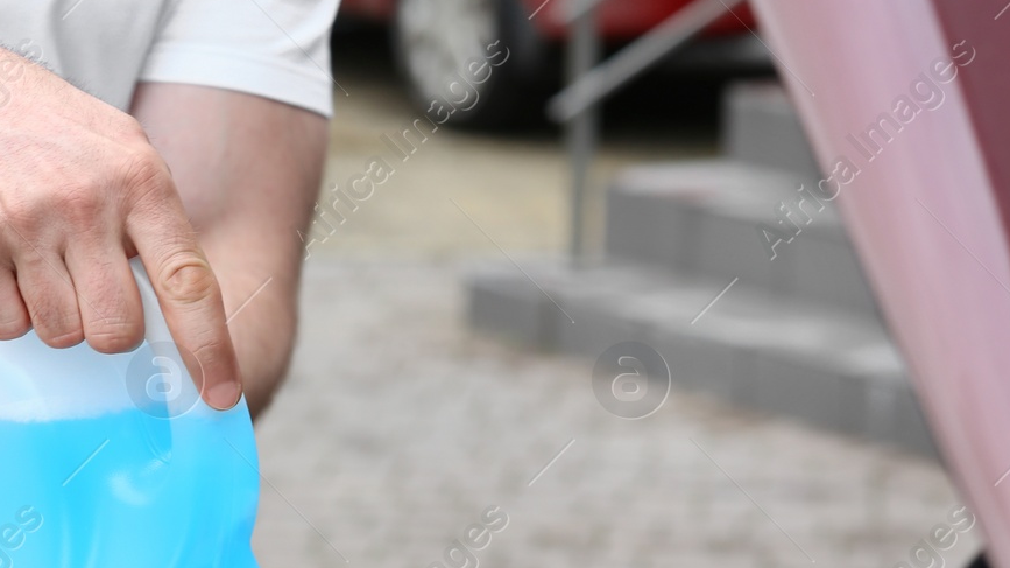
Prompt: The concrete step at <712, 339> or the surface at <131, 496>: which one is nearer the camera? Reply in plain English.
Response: Measured from the camera, the closer of the concrete step at <712, 339> and the surface at <131, 496> is the surface at <131, 496>.

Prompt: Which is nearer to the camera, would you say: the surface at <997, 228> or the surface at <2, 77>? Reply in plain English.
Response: Of the two, the surface at <997, 228> and the surface at <2, 77>, the one nearest the camera is the surface at <997, 228>.

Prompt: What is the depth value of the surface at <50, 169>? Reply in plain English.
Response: The surface at <50, 169> is at a depth of 1118 millimetres.

